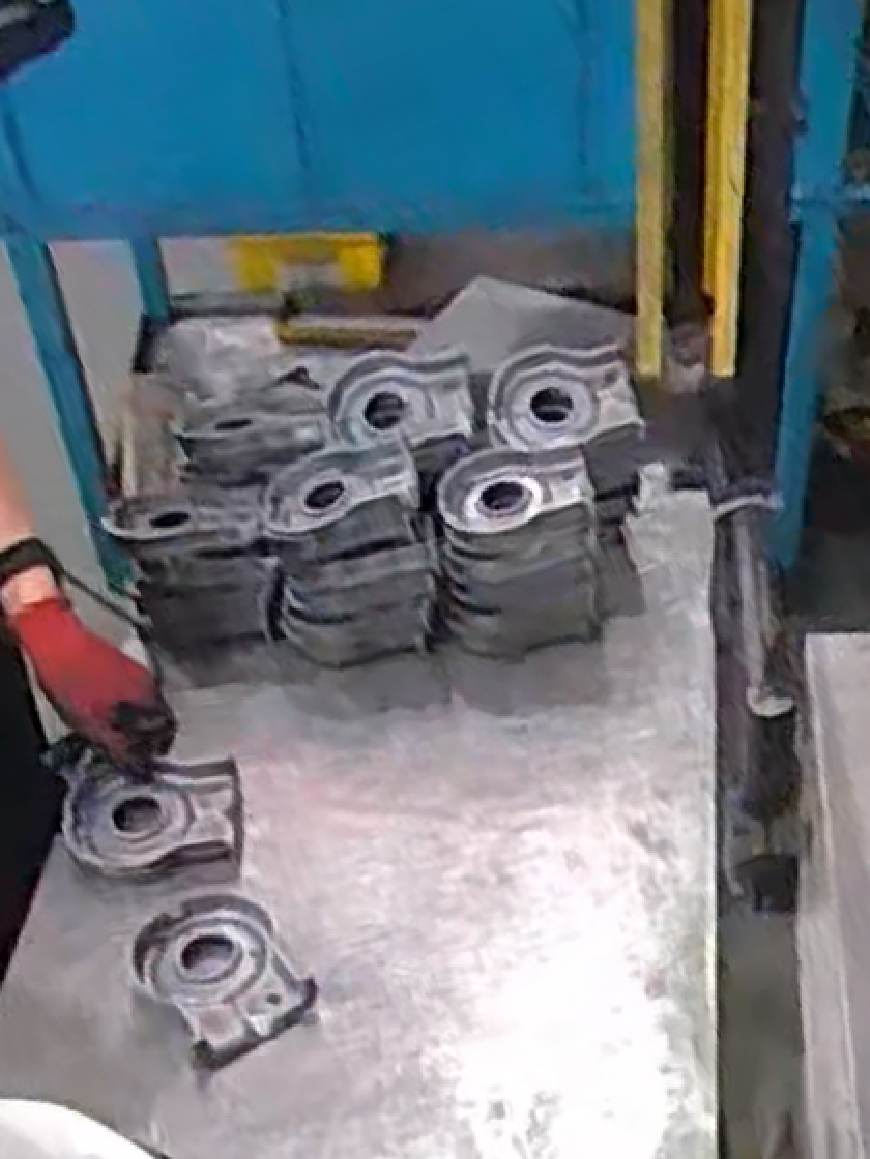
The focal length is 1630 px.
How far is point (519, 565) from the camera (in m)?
1.315
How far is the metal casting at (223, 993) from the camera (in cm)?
114.5
